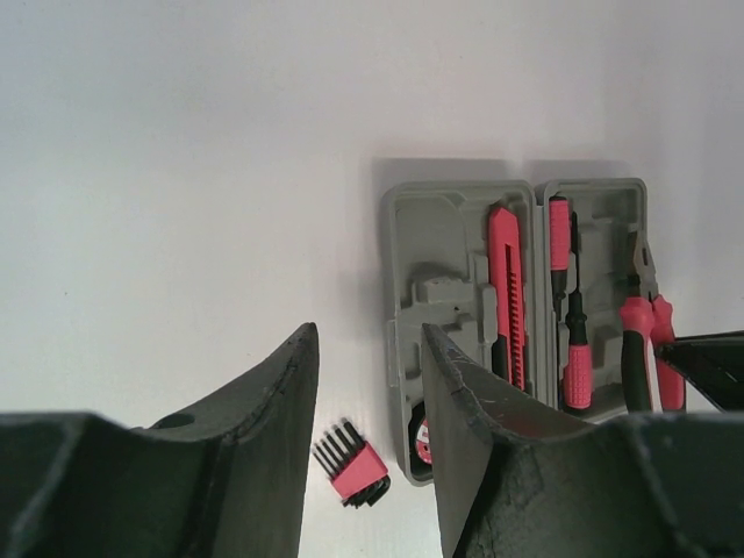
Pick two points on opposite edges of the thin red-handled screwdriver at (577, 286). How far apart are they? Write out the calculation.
True size ≈ 15.6 cm
Opposite edges: (577, 216), (577, 408)
Apparent size = 408 - 216 = 192 px
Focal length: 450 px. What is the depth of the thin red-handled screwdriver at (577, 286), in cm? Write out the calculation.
Distance = focal length × true size / apparent size = 450 × 15.6 / 192 = 36.6 cm
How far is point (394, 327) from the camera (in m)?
0.288
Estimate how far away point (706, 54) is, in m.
0.445
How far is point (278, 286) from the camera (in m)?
0.273
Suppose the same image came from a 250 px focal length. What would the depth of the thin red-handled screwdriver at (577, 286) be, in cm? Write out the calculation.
Distance = focal length × true size / apparent size = 250 × 15.6 / 192 = 20.3 cm
